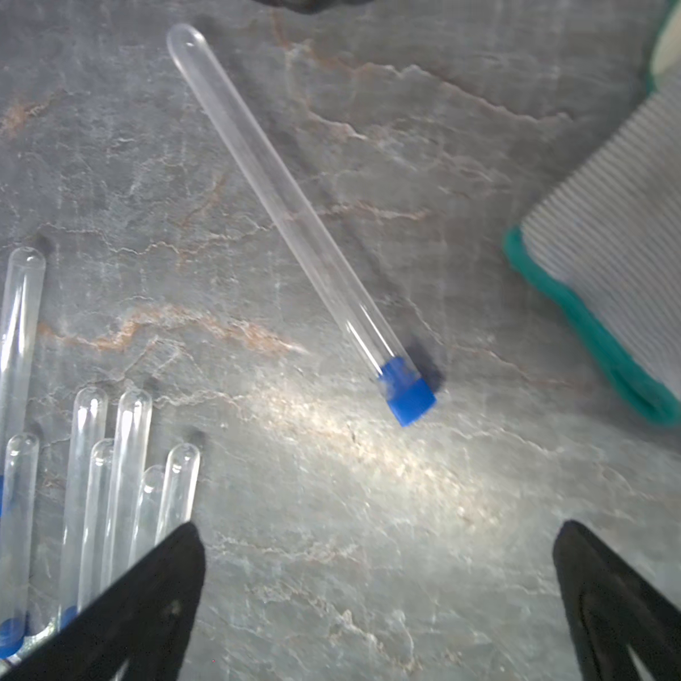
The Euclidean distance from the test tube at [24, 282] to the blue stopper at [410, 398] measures 0.21m.
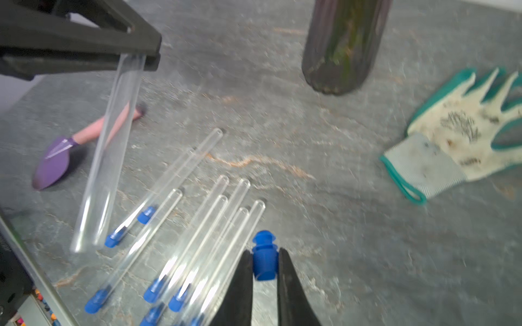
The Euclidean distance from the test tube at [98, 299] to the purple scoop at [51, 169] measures 0.21m.
